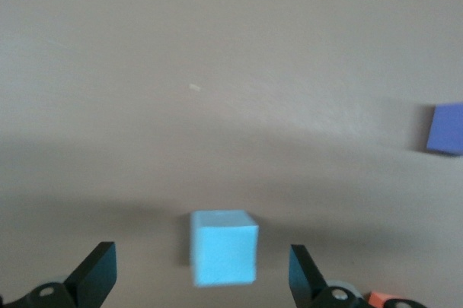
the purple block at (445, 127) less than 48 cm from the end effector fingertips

Yes

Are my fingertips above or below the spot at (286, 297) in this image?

In the image, the fingertips are above the spot at (286, 297).

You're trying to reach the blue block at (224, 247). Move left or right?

The blue block at (224, 247)? right.

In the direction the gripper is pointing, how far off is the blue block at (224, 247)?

That'd be 115 mm.

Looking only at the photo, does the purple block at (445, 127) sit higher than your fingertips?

Yes.

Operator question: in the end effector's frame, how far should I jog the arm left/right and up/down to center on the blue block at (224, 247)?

You'd move 13 mm right and 42 mm down.

